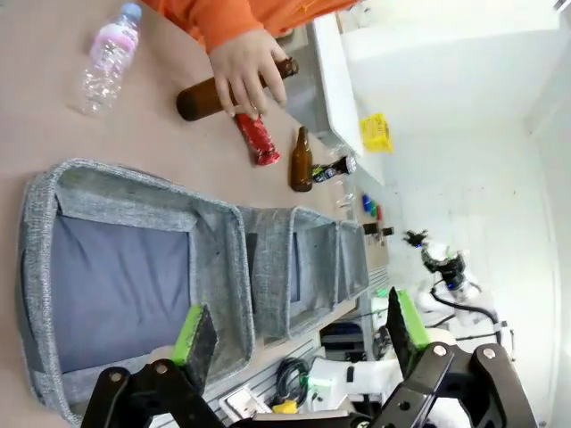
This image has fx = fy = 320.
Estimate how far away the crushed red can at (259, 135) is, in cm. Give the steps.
Physical size: about 4.6 cm
Edge pixels: (247, 142), (268, 132)
Size in the image = sqrt((268 - 247)^2 + (142 - 132)^2) = 23 px
Depth = focal length * physical size / size in the image = 320 * 4.6 / 23 = 64.0 cm
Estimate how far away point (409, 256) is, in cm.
336.0
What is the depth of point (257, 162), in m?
0.662
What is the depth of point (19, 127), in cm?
23.1
